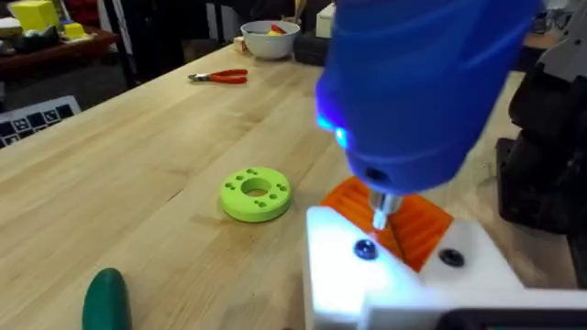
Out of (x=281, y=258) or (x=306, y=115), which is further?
(x=306, y=115)

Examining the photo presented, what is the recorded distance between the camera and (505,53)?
0.07 m

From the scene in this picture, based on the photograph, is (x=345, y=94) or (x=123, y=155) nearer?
(x=345, y=94)

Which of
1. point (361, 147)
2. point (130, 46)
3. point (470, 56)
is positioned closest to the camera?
point (470, 56)

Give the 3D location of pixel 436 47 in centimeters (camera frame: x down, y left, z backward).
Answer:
(-2.4, -2.9, -6.7)

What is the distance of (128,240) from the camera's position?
373mm

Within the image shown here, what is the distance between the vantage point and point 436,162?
0.280ft

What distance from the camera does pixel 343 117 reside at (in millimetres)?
85

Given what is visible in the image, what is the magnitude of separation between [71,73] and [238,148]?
3.53 meters

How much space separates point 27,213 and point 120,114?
26.4cm

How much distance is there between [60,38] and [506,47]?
5.556 feet

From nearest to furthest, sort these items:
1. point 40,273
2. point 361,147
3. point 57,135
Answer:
1. point 361,147
2. point 40,273
3. point 57,135

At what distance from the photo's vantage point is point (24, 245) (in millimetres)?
367

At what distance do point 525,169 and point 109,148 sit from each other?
1.937 feet

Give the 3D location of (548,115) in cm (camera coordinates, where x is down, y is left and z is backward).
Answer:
(-5.9, -28.2, -36.6)

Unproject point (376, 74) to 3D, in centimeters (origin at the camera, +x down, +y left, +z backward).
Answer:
(-2.1, -1.9, -7.4)

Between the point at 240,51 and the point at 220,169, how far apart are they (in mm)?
554

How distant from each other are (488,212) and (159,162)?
0.45m

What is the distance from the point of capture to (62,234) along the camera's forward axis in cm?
38.0

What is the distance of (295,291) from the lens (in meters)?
0.32

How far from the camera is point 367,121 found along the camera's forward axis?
8.1 centimetres

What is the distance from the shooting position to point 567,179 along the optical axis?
38.5cm

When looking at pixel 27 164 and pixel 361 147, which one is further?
pixel 27 164
